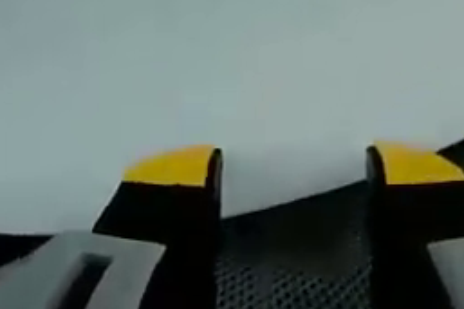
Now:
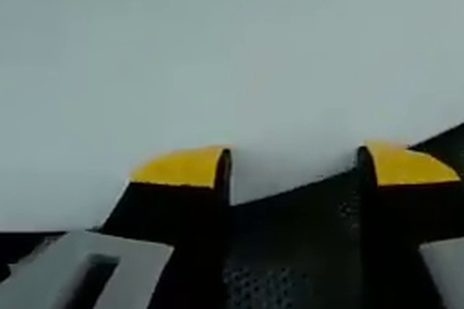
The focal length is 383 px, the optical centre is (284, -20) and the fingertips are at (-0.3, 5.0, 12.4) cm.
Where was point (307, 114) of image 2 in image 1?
[311, 127]
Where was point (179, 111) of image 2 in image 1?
[186, 122]
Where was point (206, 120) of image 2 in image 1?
[211, 129]
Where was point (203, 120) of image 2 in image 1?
[207, 129]
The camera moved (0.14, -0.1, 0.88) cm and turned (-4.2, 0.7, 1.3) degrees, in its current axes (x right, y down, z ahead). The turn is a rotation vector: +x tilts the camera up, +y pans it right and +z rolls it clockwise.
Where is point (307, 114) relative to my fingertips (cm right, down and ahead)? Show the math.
Match in image 1: (311, 127)
Lens distortion: too large to triangulate
Depth ≈ 13.1 cm
Right of the camera ≈ 0.8 cm
Down from the camera ≈ 4.8 cm
Offset = (right, down, depth) − fingertips = (0.8, 4.8, 13.1) − (-0.3, 5.0, 12.4) = (1.1, -0.2, 0.7) cm
Between the fingers? maybe
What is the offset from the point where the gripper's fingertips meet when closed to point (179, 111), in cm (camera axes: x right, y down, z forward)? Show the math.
Match in image 1: (186, 122)
Lens distortion: too large to triangulate
Depth ≈ 13.3 cm
Right of the camera ≈ -3.9 cm
Down from the camera ≈ 4.8 cm
Offset = (right, down, depth) − fingertips = (-3.9, 4.8, 13.3) − (-0.3, 5.0, 12.4) = (-3.6, -0.2, 0.9) cm
Between the fingers? maybe
